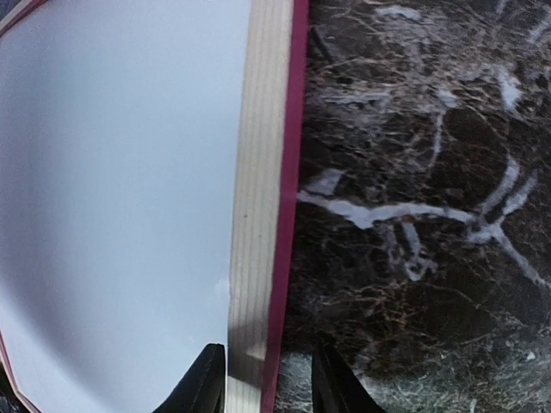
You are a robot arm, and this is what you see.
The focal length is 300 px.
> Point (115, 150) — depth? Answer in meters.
Roughly 0.122 meters.
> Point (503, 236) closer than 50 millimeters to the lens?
Nope
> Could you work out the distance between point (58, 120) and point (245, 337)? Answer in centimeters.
About 15.4 centimeters.
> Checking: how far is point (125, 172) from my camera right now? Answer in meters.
That's 0.121 meters.
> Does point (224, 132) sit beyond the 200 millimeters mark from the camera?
Nope
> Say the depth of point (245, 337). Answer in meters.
Depth: 0.090 meters.
